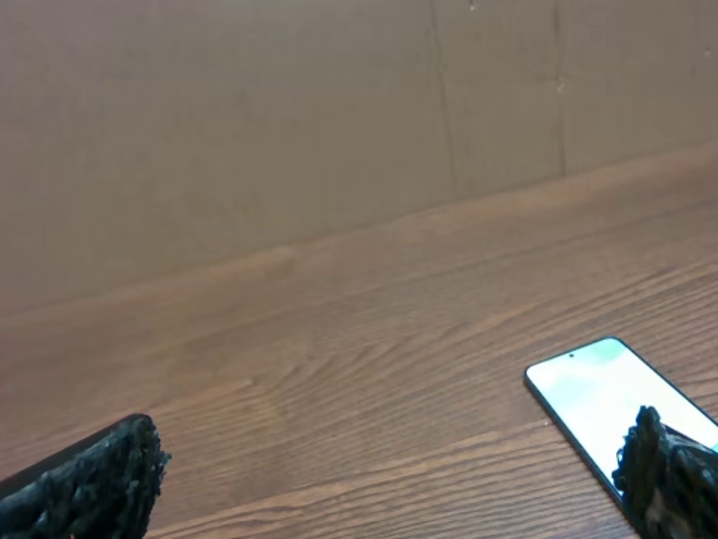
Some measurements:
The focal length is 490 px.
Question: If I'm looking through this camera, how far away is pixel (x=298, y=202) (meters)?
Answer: Around 0.616 meters.

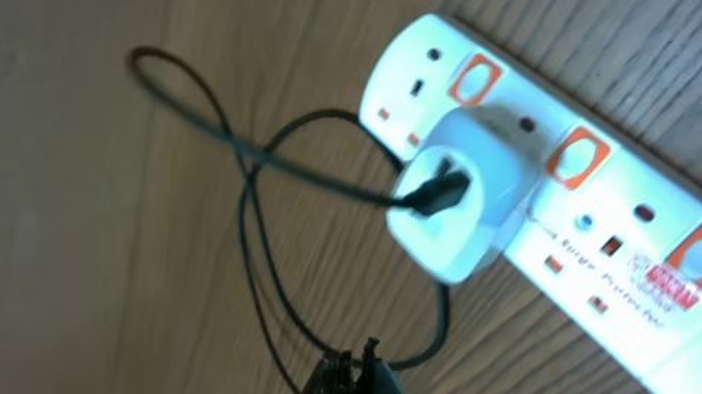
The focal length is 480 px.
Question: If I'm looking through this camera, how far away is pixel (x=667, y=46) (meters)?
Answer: Around 0.179 meters.

